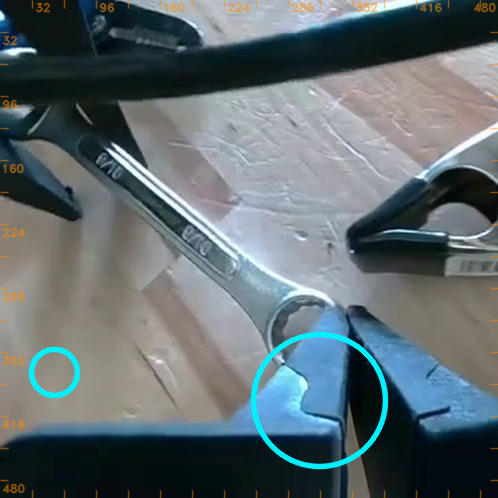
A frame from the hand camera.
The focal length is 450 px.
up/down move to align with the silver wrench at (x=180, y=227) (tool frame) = Up 1.7 centimeters
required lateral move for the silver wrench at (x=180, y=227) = Left
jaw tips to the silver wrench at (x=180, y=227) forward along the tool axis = 2.6 centimeters
